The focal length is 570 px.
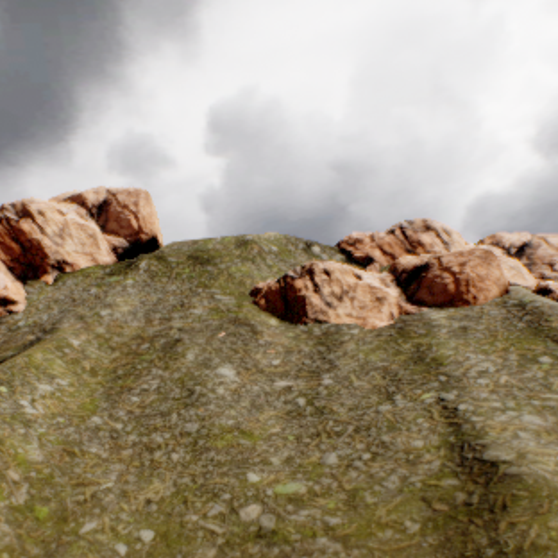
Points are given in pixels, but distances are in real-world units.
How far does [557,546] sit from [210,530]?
1597 cm

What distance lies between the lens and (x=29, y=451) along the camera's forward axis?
34.4m

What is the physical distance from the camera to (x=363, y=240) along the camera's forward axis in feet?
274

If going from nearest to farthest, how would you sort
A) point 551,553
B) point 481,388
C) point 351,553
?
point 551,553
point 351,553
point 481,388

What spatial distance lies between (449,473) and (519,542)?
257 inches

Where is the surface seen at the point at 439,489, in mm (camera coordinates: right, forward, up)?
(7975, 27568, -10549)

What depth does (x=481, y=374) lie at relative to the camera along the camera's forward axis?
39033mm

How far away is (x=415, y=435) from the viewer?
109 feet

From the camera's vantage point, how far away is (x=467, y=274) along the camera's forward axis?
2193 inches

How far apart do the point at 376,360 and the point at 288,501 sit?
1844cm

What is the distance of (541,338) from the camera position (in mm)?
43138

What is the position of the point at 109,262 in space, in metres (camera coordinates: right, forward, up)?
(-22.86, 77.58, 1.76)

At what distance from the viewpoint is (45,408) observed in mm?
39965

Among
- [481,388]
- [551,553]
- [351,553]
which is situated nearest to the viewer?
[551,553]

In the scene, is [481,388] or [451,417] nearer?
[451,417]

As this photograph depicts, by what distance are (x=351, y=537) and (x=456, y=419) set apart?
38.2 ft

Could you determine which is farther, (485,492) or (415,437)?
(415,437)

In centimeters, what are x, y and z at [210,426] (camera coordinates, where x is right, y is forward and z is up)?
(-475, 3792, -1024)

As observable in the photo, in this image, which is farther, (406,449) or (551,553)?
(406,449)

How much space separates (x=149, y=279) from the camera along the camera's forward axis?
71590 millimetres

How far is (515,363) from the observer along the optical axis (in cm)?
4019

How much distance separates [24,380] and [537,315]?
40994mm

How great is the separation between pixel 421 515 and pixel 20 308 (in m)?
55.4
